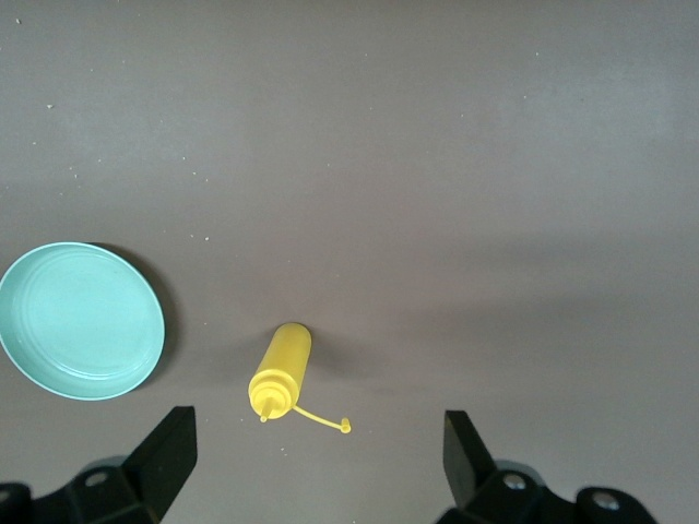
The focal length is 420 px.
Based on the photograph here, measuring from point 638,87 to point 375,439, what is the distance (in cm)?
52.9

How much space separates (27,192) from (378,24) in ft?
1.457

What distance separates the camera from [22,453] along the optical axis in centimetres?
56.2

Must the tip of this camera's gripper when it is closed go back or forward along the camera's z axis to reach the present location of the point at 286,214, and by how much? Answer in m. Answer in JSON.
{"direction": "forward", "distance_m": 0.332}

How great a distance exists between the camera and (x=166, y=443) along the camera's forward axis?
0.410 feet

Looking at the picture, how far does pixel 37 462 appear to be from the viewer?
56.5 centimetres

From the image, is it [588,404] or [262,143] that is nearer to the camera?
[262,143]

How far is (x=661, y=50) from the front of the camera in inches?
18.19

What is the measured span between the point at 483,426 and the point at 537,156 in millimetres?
349

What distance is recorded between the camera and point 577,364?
1.771 ft

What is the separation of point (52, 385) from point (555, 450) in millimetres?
656

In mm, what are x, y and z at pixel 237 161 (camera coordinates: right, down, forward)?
(-131, -118, 482)

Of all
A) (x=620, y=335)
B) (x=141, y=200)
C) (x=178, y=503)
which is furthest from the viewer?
(x=178, y=503)

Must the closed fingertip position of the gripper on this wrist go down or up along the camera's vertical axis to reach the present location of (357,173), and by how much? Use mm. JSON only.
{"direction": "up", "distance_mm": 164}

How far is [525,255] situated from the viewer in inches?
20.02

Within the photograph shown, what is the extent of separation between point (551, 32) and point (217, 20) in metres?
0.362

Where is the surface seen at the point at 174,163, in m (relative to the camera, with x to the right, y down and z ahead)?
(-0.204, -0.115, 0.482)

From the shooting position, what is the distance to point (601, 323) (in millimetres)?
528

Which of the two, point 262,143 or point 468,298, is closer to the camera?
point 262,143

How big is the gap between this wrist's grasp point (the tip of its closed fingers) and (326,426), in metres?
0.424

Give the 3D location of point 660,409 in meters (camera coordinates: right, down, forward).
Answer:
(0.409, 0.194, 0.555)

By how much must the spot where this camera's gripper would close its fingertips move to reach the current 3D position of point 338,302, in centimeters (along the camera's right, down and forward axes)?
(-0.7, -1.2, 35.5)

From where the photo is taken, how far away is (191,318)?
1.716ft

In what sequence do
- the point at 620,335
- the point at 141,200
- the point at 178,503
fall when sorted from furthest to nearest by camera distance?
the point at 178,503, the point at 620,335, the point at 141,200

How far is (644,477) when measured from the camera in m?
0.578

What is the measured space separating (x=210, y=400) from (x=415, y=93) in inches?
17.88

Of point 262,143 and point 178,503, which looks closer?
point 262,143
